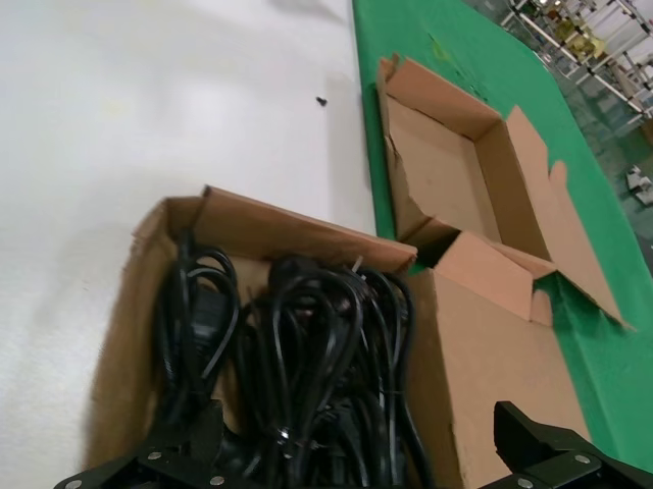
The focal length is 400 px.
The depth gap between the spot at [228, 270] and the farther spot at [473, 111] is 11.0 inches.
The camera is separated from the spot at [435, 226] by 14.0 inches.
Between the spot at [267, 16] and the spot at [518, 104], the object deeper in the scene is the spot at [518, 104].
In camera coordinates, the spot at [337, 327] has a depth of 9.7 inches.
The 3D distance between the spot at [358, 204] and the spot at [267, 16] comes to 10.6 inches.
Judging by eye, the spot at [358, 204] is 15.7 inches from the camera.
